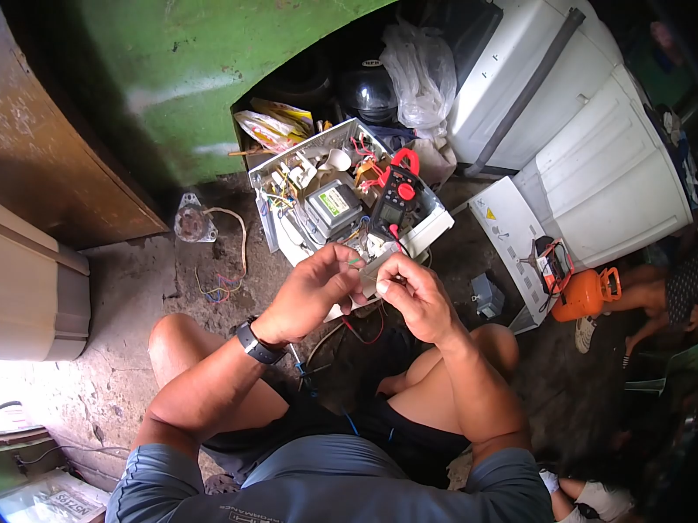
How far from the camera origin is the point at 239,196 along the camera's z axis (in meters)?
0.85

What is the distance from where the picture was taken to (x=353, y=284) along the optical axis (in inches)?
12.45

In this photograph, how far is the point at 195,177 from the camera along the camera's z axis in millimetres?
723

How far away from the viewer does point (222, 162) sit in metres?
0.69

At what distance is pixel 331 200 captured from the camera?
0.43 m

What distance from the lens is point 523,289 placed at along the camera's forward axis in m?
0.70

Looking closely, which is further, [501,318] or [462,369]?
[501,318]

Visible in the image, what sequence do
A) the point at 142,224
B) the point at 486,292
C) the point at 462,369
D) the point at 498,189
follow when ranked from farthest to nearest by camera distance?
the point at 486,292 > the point at 498,189 > the point at 142,224 > the point at 462,369

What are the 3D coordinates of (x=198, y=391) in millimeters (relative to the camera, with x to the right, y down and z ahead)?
(-186, 167, 272)

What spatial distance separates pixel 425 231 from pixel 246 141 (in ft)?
1.90

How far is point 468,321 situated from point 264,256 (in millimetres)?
764

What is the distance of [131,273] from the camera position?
0.74 metres

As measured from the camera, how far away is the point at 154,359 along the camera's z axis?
1.097ft

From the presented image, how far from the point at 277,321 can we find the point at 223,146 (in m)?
0.57

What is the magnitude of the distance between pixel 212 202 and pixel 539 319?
1.15 metres

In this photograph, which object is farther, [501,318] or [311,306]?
[501,318]

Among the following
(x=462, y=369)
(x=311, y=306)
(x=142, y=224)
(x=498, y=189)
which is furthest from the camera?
(x=498, y=189)

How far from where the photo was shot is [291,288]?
290 millimetres

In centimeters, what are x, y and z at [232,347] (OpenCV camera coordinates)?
(-13.7, 10.3, 28.7)

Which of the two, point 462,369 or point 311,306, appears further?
point 462,369

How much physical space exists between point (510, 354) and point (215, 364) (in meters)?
0.45

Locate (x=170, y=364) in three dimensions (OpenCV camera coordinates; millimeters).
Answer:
(-273, 163, 328)

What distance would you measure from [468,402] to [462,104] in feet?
2.63
